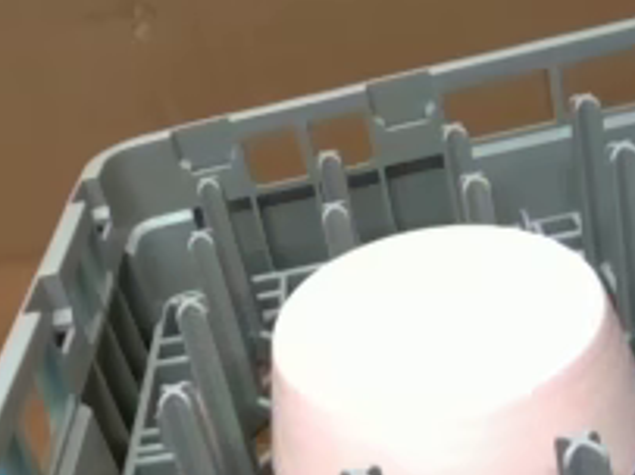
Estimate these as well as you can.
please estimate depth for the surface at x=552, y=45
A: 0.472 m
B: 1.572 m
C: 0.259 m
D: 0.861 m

A

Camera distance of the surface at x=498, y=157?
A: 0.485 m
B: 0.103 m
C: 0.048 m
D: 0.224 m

A

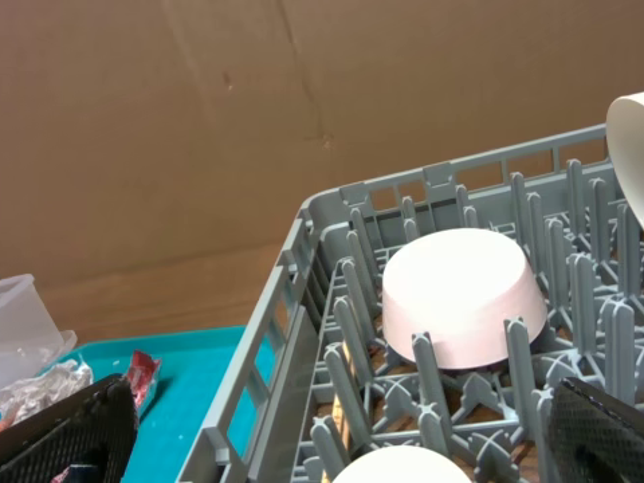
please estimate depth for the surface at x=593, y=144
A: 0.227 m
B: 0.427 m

B

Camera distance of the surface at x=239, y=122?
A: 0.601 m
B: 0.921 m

A

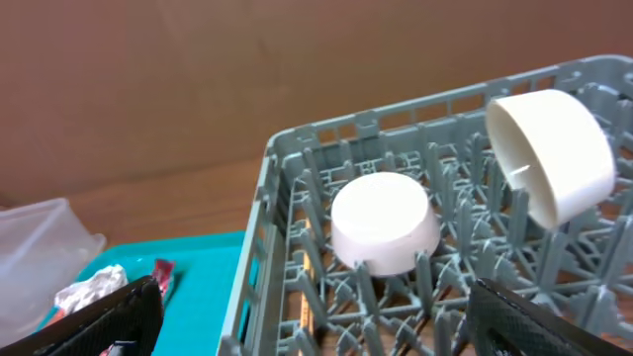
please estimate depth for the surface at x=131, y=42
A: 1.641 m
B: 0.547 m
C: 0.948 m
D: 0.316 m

B

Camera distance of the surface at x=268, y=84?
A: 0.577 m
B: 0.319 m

A

